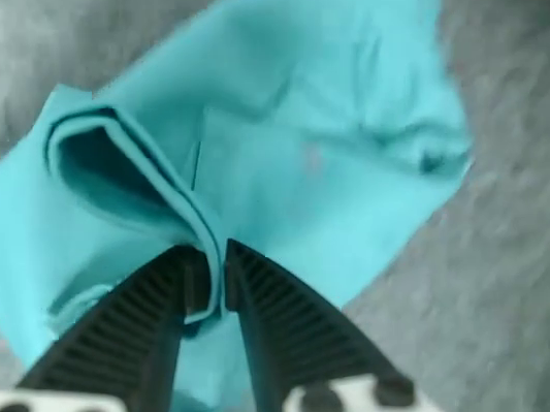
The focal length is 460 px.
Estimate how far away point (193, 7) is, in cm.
18.4
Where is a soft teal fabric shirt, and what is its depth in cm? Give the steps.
Location: (323, 123)
Opposite edges: (141, 60), (359, 292)
Apparent size = √((359 - 141)² + (292 - 60)²) = 318 px
Actual size ≈ 12.0 cm
Distance = focal length × actual size / apparent size = 460 × 12.0 / 318 = 17.4 cm
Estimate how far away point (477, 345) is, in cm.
21.0
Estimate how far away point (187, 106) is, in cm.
17.3
